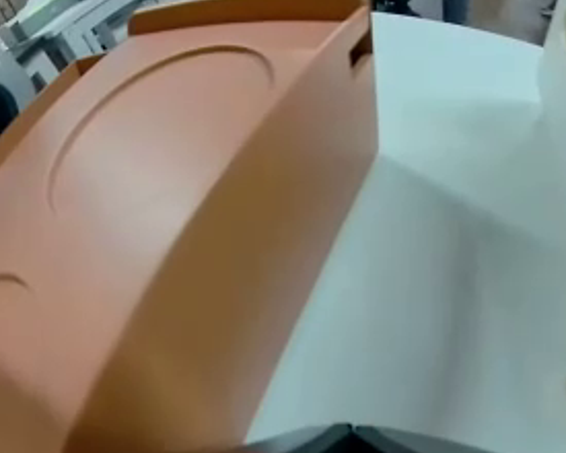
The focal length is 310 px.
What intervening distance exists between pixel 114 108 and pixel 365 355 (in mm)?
157

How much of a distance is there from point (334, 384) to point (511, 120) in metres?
0.19

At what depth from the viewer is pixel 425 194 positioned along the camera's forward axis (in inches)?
6.18

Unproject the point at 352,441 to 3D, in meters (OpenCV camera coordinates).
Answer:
(0.020, 0.069, 0.083)

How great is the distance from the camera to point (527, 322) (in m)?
0.11

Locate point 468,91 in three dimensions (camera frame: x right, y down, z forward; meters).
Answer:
(0.123, -0.099, 0.187)

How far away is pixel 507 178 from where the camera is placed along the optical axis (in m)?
0.15

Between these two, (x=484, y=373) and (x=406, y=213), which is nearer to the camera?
(x=484, y=373)

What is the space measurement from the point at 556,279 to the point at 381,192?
103 mm

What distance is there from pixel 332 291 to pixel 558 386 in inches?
4.56

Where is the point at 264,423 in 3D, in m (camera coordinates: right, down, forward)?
(-0.012, 0.086, 0.123)

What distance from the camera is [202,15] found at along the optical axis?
148 millimetres

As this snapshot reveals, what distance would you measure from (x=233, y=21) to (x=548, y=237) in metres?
0.19

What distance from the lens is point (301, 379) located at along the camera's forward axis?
0.423 ft

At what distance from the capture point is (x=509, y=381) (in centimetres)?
9.8

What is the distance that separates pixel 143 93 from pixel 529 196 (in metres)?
0.20

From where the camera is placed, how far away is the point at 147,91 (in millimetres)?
134

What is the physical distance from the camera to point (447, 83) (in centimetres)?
19.5

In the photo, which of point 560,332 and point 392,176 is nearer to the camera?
point 560,332

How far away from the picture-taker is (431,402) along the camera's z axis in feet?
0.35

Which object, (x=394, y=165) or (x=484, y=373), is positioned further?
(x=394, y=165)
